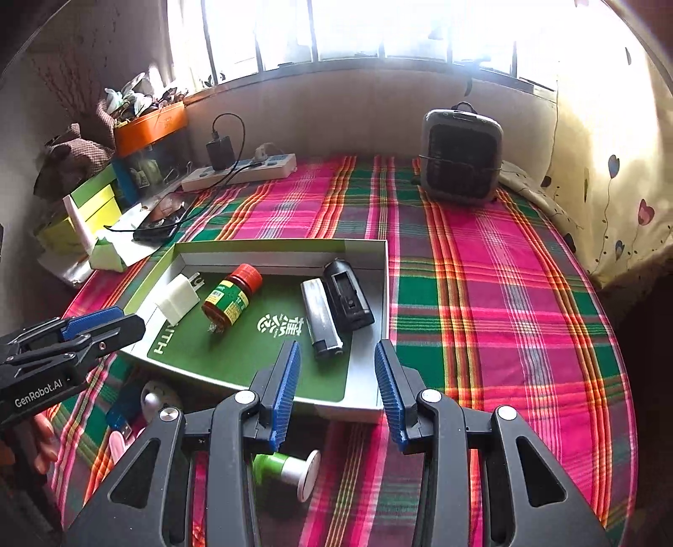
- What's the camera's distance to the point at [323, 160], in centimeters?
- Its depth is about 49.5 cm.
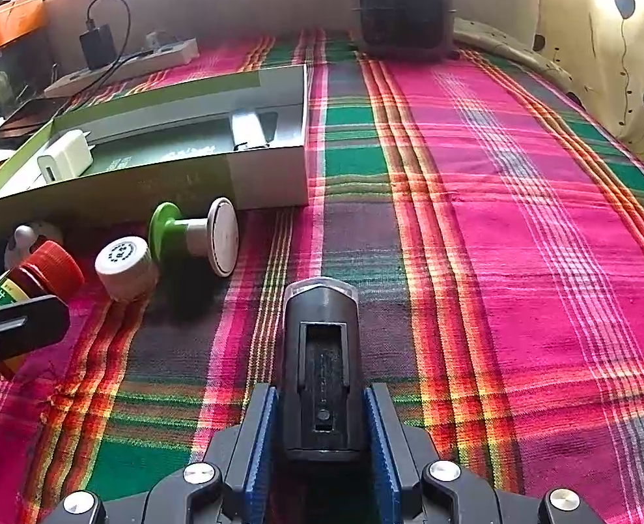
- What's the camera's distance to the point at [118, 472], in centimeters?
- Its depth is about 10.8 cm.
